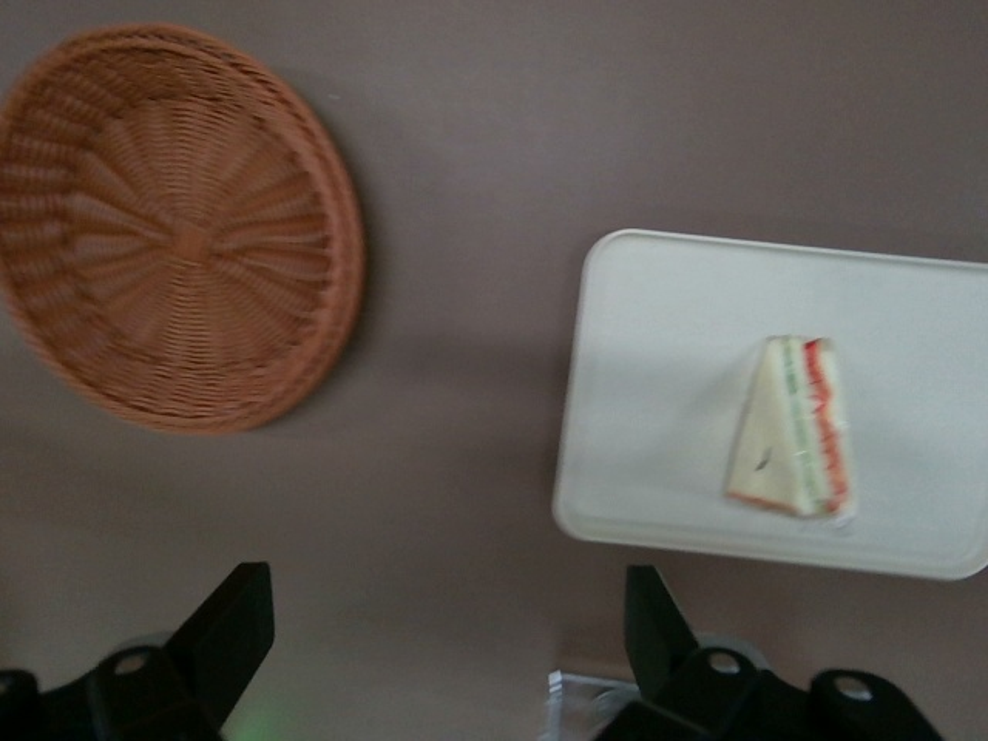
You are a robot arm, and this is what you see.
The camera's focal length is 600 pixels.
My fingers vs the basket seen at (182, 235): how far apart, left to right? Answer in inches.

9.3 inches to the left

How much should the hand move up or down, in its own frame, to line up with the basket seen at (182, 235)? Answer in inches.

4.4 inches up

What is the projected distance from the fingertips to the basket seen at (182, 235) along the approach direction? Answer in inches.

about 13.2 inches

